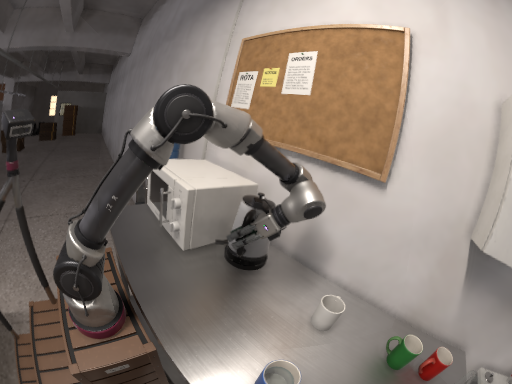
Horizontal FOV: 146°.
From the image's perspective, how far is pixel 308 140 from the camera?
0.759 meters

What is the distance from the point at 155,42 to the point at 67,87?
16790mm

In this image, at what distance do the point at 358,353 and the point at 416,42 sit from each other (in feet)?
3.444

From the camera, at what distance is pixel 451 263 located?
16.31 inches

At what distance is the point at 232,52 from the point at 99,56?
10384 mm

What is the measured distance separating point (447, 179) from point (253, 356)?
0.763 meters

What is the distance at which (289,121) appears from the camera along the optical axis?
81.0 centimetres

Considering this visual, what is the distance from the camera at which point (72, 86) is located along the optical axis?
9.829 metres

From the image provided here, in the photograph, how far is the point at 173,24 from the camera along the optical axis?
1.740 metres

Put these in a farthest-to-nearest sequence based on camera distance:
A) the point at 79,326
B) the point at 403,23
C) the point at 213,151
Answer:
the point at 213,151, the point at 403,23, the point at 79,326

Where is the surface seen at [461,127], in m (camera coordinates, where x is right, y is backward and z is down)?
(0.652, -0.373, -0.205)

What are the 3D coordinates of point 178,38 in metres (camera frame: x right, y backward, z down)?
(-0.830, -1.601, -1.644)

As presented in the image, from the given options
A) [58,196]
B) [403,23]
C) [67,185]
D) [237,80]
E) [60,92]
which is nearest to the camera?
[403,23]

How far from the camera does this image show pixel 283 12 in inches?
30.11

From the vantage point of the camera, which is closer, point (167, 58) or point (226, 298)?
point (226, 298)

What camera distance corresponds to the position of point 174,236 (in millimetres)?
763

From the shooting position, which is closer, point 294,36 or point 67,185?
point 294,36

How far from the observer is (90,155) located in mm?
4677

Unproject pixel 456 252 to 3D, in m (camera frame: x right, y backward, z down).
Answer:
(0.662, -0.404, 0.200)

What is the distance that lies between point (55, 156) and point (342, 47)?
7.146 metres

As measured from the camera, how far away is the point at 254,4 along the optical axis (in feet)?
2.907

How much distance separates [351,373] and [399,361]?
0.151 meters

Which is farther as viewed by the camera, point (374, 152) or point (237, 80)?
point (237, 80)
